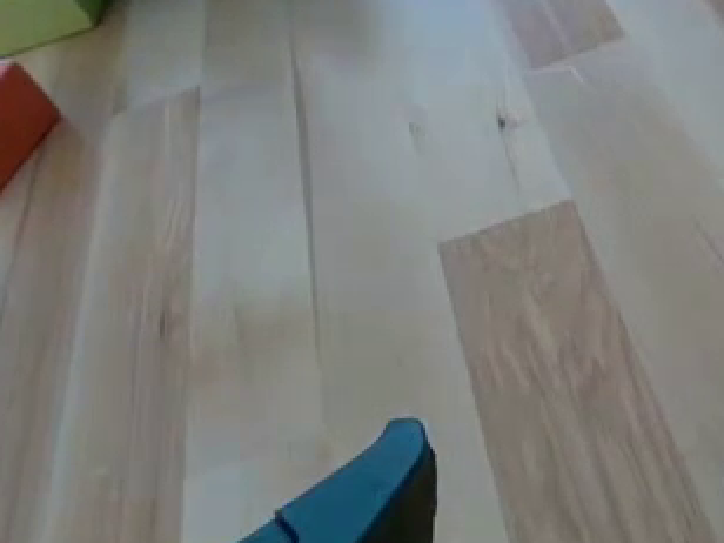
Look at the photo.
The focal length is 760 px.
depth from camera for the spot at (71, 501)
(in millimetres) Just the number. 240
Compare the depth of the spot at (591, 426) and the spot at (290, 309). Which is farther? spot at (290, 309)
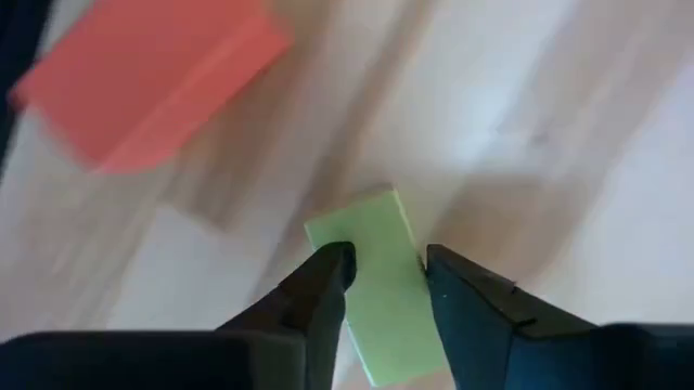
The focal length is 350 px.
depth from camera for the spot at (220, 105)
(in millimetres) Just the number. 104
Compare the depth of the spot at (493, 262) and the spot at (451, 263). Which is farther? spot at (493, 262)
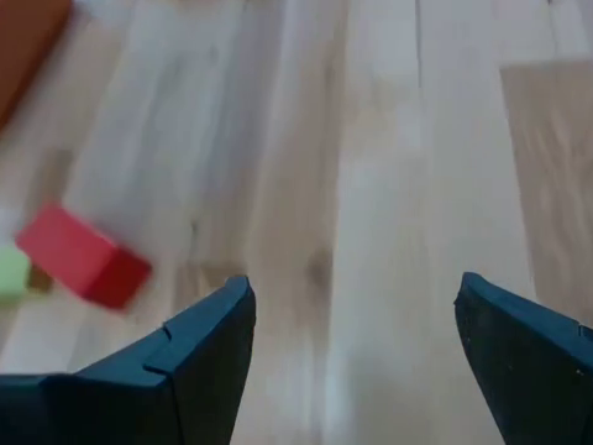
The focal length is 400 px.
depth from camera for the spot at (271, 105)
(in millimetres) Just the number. 250
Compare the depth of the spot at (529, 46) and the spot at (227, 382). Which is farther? spot at (529, 46)
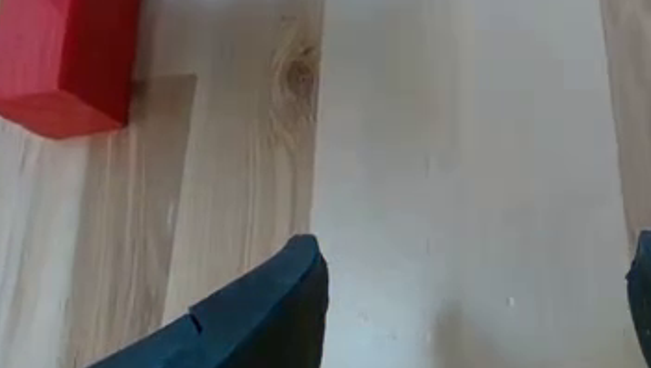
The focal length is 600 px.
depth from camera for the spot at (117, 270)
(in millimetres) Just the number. 197
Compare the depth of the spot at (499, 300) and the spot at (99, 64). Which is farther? spot at (99, 64)
